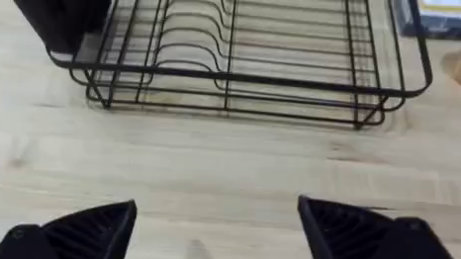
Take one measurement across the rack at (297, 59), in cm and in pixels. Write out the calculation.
Physical size ~ 38.6 cm
Edge pixels: (56, 64), (429, 64)
Size in pixels = 429 - 56 = 373 px
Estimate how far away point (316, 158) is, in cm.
42.8
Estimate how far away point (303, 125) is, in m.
0.449
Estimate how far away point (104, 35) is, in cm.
49.9
